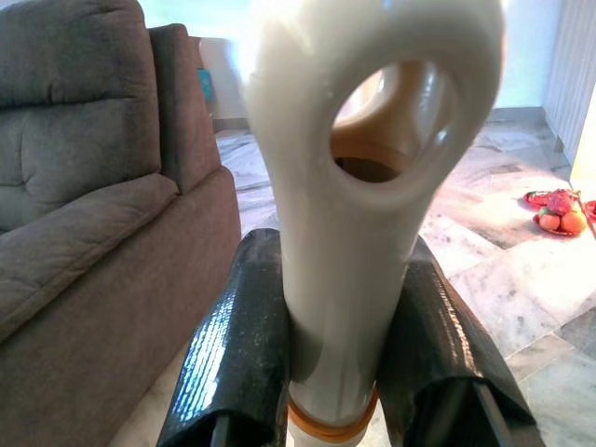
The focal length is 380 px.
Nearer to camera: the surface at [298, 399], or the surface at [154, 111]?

the surface at [298, 399]

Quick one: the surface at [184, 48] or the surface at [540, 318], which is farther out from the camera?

the surface at [540, 318]

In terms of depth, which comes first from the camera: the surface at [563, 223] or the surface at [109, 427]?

the surface at [109, 427]

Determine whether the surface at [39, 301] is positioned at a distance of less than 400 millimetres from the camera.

no

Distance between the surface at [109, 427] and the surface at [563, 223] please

approx. 1540 millimetres

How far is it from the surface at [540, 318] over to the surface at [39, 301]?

approx. 1234 millimetres

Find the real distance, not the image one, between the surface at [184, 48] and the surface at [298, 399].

approx. 1033 millimetres

